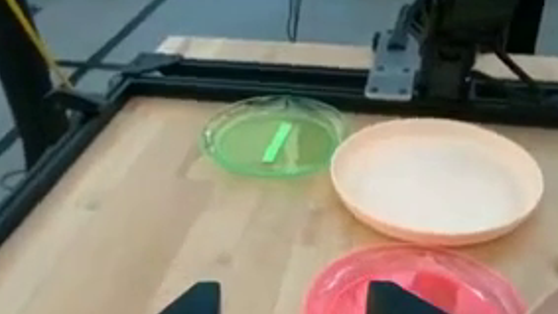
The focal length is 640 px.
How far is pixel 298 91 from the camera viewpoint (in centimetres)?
74.0

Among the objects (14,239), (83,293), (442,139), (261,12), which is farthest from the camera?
(261,12)

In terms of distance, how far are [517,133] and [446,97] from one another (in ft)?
0.267

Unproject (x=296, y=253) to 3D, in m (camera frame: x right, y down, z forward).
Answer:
(0.014, 0.080, 0.527)

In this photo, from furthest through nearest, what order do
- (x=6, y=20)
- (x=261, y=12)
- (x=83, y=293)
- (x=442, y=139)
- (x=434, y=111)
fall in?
(x=261, y=12)
(x=6, y=20)
(x=434, y=111)
(x=442, y=139)
(x=83, y=293)

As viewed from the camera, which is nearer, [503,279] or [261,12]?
[503,279]

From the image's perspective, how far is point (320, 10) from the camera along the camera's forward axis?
10.748 feet

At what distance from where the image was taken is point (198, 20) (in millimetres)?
3256

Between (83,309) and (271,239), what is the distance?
0.540 feet

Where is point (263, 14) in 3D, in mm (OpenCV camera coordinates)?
(-88, -710, 3297)

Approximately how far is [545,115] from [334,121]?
214 mm

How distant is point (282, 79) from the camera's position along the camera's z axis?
0.768 meters

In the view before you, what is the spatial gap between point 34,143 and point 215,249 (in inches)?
55.05

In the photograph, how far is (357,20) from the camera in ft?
10.360

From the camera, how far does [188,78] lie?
778mm

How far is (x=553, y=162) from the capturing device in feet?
2.059

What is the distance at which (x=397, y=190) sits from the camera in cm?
59.1

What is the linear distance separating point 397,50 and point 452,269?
355 mm

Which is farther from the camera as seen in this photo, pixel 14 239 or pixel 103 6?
pixel 103 6

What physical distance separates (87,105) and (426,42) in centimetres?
37.2

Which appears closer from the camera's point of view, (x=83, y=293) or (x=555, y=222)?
(x=83, y=293)

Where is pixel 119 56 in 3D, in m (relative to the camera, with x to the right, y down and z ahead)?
(-0.740, -0.460, 2.943)

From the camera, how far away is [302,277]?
0.502m
